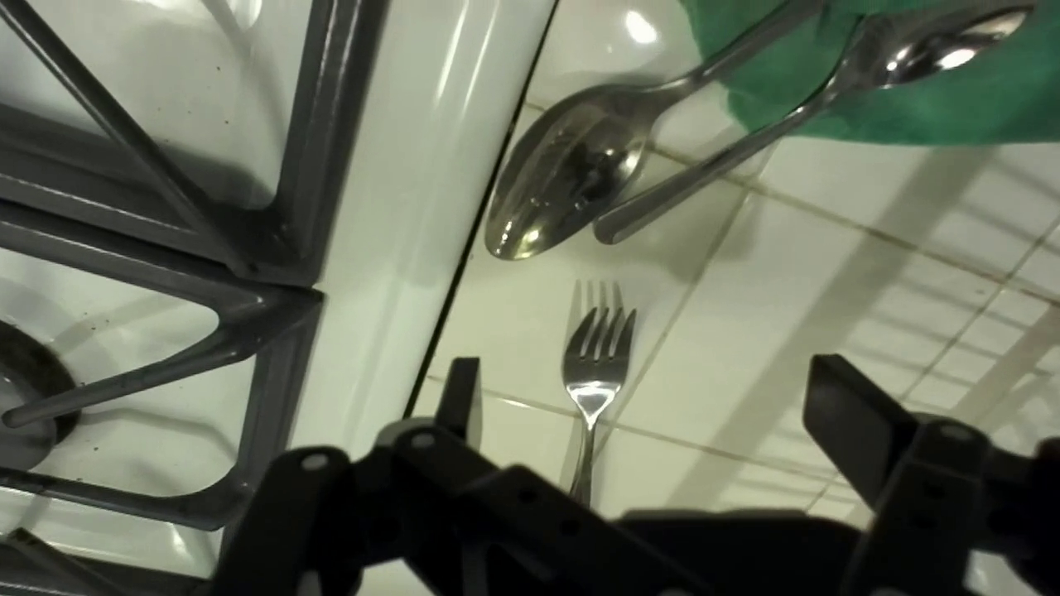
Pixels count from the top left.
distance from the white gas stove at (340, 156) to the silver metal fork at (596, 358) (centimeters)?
11.5

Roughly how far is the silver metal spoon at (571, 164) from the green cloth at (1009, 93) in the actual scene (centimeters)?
12.4

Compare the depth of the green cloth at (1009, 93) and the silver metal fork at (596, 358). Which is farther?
silver metal fork

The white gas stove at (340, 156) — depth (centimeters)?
19.2

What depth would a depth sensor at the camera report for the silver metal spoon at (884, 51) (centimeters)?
16.1

